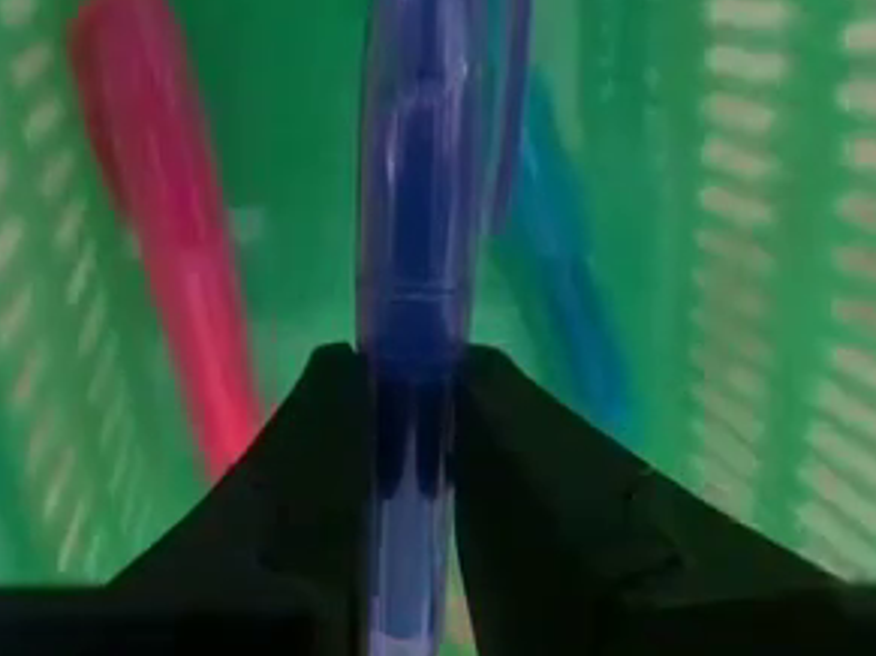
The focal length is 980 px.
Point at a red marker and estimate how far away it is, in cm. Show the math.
Location: (173, 194)
Edge pixels: (129, 232), (220, 209)
Apparent size = sqrt((220 - 129)**2 + (232 - 209)**2) = 94 px
Real size ~ 1.3 cm
Distance = focal length * real size / apparent size = 980 * 1.3 / 94 = 13.6 cm
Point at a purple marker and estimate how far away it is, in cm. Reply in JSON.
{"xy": [425, 254], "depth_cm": 10.0}
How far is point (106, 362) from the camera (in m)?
0.140
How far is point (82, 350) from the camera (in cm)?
13.0
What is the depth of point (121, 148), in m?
0.132
